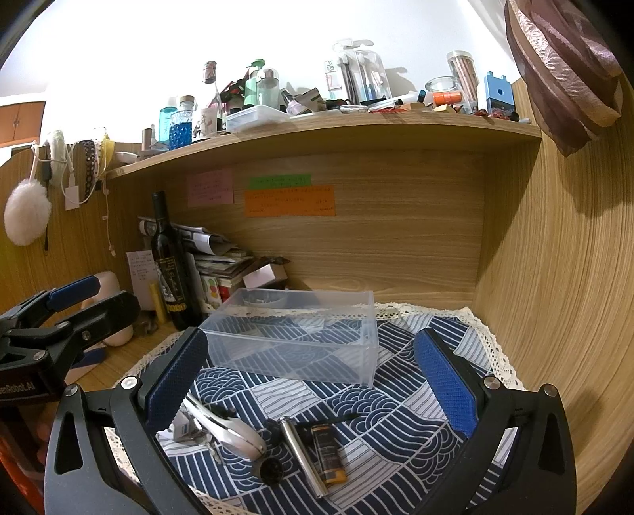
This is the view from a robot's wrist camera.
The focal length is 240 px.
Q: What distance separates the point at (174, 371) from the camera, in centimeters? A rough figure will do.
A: 7
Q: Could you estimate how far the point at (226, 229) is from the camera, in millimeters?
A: 568
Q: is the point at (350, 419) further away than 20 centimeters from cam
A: Yes.
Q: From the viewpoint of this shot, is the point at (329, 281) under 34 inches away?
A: Yes.
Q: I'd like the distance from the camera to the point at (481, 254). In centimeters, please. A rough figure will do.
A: 41
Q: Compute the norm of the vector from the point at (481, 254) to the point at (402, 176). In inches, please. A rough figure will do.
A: 9
